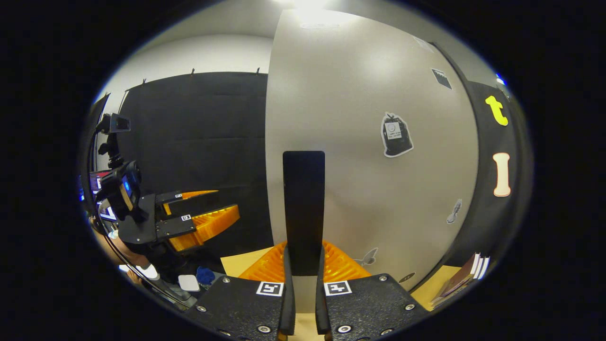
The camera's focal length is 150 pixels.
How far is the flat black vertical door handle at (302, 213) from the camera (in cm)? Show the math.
Actual span ~ 2.9 cm
Endpoints: (285, 213), (324, 213)
Apparent span = 324 - 285 = 39 px
Depth = focal length * actual span / apparent span = 150 * 2.9 / 39 = 11.2 cm
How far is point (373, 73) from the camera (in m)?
0.11
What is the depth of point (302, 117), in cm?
14.4
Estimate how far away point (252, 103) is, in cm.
53.7
